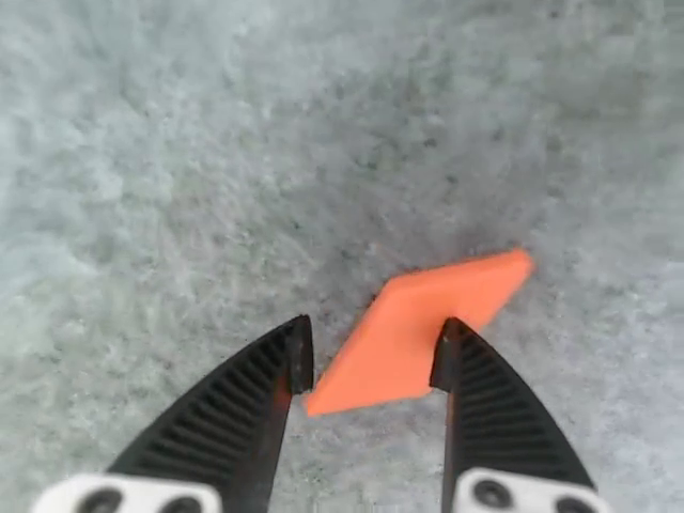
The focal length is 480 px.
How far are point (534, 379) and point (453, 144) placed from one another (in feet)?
0.253

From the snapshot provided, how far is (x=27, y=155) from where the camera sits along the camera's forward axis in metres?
0.123

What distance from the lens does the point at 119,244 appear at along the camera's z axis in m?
0.132

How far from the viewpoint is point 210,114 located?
11.7cm

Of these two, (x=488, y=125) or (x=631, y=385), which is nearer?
(x=488, y=125)

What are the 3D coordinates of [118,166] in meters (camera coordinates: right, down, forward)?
(-0.055, -0.021, 0.123)

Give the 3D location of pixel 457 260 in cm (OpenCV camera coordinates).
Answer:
(3.2, 0.3, 13.1)

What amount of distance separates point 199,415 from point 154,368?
65 millimetres

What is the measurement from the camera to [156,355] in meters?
0.148

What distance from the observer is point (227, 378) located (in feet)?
0.334

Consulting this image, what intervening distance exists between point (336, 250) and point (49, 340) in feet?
0.300

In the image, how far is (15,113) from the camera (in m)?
0.119

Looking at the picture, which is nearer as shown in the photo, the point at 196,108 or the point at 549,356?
the point at 196,108

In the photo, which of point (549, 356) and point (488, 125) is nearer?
point (488, 125)

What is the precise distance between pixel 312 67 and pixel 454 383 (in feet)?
0.253

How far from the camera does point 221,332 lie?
0.144 m

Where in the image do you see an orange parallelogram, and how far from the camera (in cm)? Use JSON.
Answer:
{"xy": [412, 320], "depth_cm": 13.1}

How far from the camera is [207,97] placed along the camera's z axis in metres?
0.116
